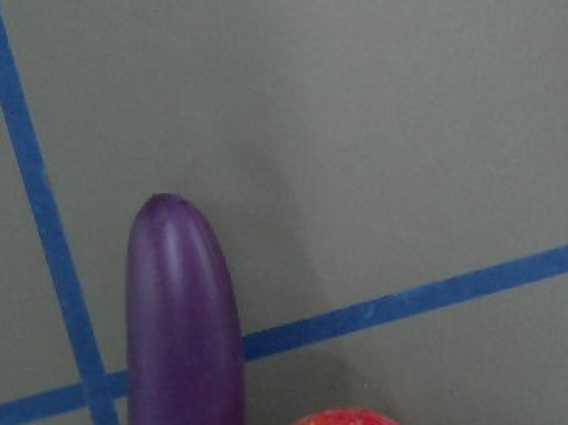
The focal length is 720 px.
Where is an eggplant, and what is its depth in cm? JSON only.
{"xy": [182, 319], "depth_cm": 24.4}
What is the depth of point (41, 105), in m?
0.284
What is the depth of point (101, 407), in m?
0.278
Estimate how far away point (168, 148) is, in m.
0.281
